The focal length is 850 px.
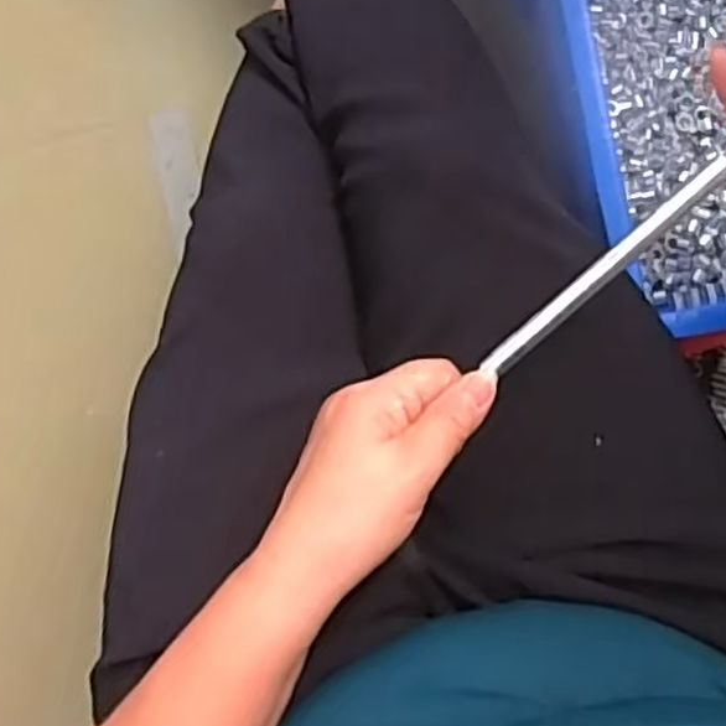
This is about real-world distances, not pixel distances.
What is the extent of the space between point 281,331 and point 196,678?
0.181 m

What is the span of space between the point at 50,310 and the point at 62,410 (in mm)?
102

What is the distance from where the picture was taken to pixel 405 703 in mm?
389

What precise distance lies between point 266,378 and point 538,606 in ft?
0.618

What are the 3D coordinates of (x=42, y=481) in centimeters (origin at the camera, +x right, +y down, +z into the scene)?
(-29.8, 9.9, 96.8)

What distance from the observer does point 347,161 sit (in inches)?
21.22

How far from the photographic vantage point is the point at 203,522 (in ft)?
1.650

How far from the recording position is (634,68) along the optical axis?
1.839 ft

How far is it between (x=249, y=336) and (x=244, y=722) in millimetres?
191

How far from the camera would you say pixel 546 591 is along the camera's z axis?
44.3 cm

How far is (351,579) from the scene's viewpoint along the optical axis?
39.7 cm

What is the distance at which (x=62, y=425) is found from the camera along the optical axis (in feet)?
3.177

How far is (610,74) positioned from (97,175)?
1.850 feet

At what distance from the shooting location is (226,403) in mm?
502

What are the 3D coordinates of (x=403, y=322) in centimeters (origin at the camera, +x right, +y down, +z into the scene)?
(2.4, -2.5, 47.6)

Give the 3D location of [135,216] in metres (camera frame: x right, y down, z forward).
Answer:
(-0.226, -0.161, 0.937)

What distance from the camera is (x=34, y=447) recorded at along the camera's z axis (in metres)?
0.969
